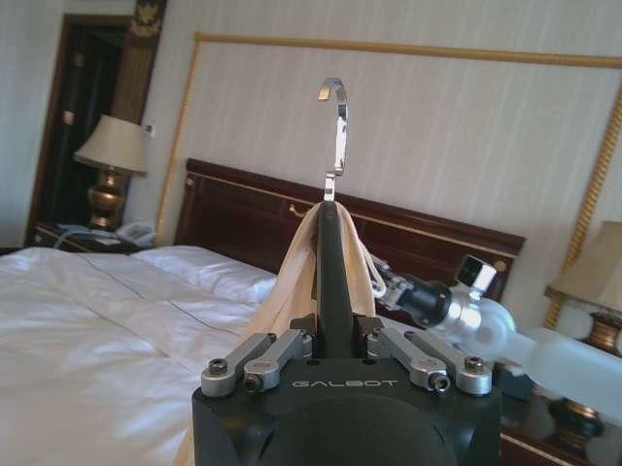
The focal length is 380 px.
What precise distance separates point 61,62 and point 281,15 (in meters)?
2.119

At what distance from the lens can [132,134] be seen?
8.002 feet

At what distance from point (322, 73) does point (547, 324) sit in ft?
5.518

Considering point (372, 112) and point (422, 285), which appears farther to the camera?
point (372, 112)

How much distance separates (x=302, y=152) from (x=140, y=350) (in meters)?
1.423

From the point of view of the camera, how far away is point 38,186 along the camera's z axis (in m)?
3.257

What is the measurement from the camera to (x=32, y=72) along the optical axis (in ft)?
10.116

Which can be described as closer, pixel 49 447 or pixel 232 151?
pixel 49 447

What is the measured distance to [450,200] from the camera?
1825mm

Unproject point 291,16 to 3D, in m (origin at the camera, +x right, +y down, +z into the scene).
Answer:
(-0.128, -1.298, 2.217)

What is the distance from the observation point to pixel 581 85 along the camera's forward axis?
63.77 inches

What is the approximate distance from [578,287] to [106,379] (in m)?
1.529

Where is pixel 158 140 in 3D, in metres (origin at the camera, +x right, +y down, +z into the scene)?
(-1.071, -0.682, 2.651)

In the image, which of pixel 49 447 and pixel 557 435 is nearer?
pixel 49 447

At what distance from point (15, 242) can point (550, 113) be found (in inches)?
158.30

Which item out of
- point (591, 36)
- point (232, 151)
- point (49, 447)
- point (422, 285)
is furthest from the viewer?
point (232, 151)

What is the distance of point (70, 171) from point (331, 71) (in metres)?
2.537

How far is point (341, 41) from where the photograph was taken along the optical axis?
207.4 cm

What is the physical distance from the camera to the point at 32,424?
2.317 feet

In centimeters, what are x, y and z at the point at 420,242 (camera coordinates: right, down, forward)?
(51.0, 1.9, 181.8)

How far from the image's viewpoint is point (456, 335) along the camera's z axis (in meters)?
0.537

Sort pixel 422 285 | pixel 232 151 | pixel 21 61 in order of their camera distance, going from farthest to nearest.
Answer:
pixel 21 61 → pixel 232 151 → pixel 422 285

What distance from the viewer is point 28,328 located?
1045 millimetres
